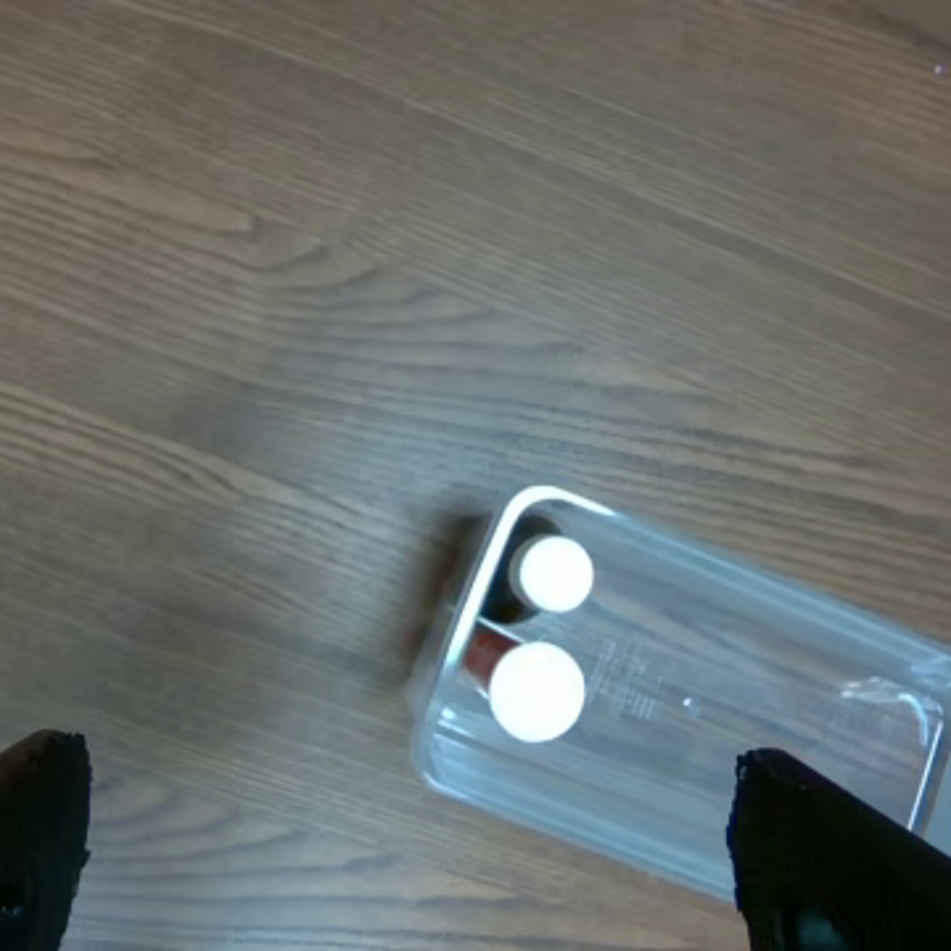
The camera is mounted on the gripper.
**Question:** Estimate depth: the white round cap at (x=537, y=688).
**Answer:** 302mm from the camera.

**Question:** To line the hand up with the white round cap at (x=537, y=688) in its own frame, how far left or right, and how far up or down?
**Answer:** It's 45mm to the right and 127mm down.

